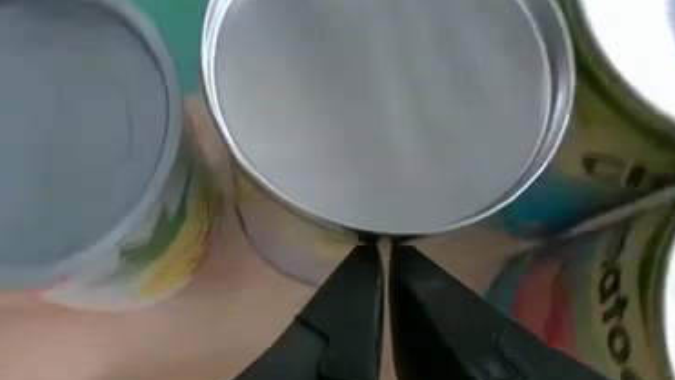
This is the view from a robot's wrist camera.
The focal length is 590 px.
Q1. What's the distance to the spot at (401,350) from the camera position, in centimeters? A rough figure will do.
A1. Around 9 cm.

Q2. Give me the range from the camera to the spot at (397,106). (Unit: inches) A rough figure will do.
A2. Around 4 in.

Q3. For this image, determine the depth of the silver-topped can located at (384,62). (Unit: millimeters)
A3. Around 109 mm.

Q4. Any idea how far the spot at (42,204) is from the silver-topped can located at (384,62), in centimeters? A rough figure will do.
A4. Around 7 cm.

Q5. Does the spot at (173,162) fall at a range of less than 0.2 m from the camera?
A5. Yes.

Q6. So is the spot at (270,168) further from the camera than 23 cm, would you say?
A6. No.

